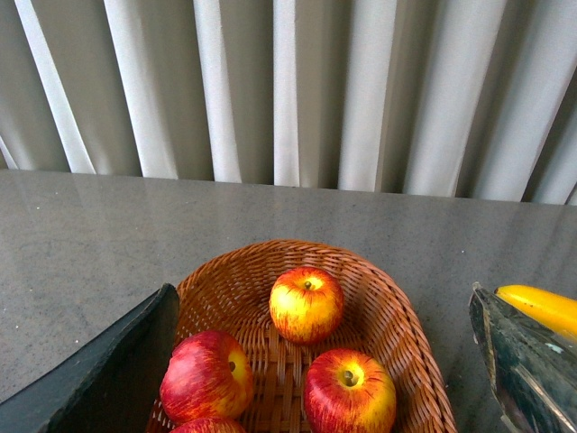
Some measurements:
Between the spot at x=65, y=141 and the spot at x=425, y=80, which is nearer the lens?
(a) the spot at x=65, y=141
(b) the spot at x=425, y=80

(b) the spot at x=425, y=80

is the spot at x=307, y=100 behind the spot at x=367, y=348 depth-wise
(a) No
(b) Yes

(b) Yes

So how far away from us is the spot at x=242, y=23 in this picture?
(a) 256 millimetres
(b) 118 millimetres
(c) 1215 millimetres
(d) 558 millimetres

(d) 558 millimetres

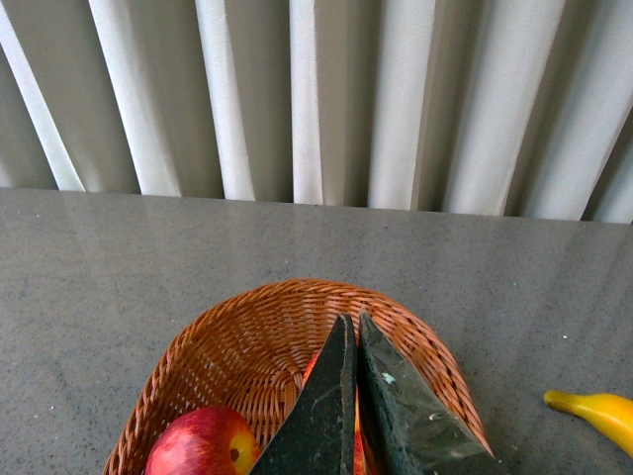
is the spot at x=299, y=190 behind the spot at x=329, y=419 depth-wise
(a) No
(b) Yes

(b) Yes

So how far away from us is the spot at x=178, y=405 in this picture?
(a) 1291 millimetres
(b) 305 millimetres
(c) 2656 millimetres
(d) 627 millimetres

(b) 305 millimetres

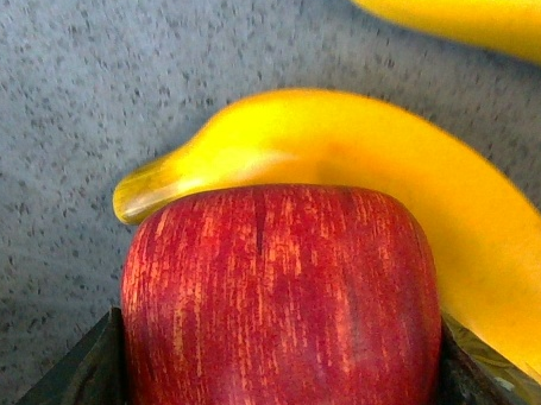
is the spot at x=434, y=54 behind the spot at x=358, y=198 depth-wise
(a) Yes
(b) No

(a) Yes

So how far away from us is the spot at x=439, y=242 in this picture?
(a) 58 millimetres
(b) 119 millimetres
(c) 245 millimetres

(b) 119 millimetres

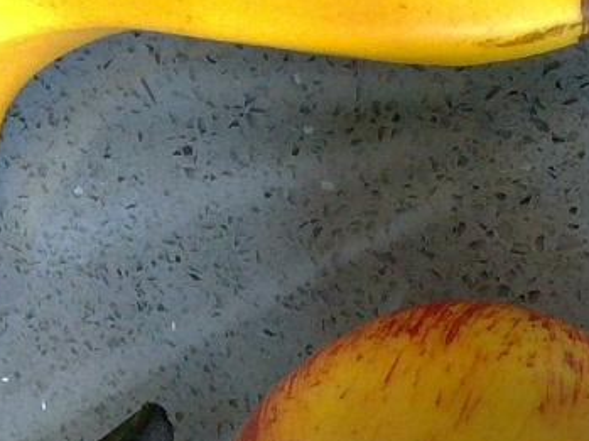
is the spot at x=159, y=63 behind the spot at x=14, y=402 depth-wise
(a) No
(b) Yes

(a) No

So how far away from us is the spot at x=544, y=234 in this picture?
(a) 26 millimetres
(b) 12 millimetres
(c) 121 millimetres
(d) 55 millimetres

(c) 121 millimetres

